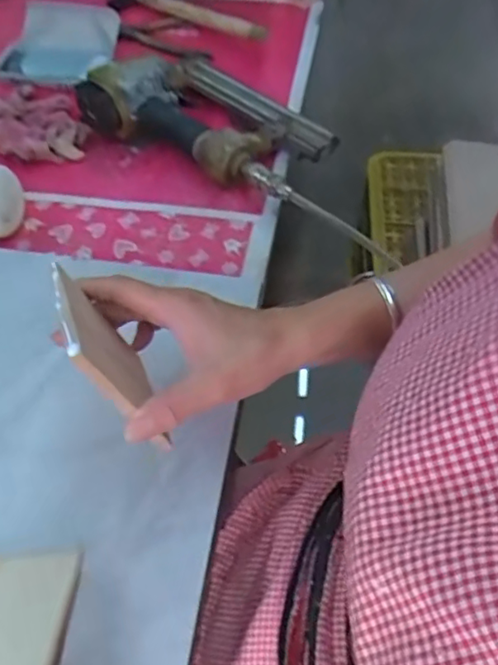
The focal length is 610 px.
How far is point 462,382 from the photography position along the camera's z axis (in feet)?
0.736

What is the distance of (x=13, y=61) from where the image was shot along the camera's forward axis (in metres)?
0.730

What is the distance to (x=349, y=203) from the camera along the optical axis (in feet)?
6.142

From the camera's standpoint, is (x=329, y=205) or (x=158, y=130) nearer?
(x=158, y=130)

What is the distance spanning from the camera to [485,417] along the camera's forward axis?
217mm

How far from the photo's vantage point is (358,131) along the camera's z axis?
1774mm

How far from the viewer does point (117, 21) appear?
0.753 meters

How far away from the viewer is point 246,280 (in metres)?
0.537

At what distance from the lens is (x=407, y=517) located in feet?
0.747

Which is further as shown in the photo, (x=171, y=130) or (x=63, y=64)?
(x=63, y=64)

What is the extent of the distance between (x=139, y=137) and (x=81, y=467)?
354mm

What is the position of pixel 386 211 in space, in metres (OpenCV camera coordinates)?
(0.258, -0.227, 1.132)

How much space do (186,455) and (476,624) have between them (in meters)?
0.271

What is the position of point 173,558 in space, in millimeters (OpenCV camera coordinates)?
(-49, 147, 400)

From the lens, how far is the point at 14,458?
436 millimetres

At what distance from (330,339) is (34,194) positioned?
373mm

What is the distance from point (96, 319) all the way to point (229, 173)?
0.249 meters

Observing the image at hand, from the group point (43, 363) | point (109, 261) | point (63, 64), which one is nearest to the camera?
point (43, 363)

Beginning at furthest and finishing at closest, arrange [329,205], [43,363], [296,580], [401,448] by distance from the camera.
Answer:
[329,205] > [43,363] > [296,580] > [401,448]

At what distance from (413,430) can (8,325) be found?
379mm

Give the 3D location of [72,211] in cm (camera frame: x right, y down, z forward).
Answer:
(-17.5, -11.9, 60.1)

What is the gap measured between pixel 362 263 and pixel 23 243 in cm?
84.0

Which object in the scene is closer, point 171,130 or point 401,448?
point 401,448
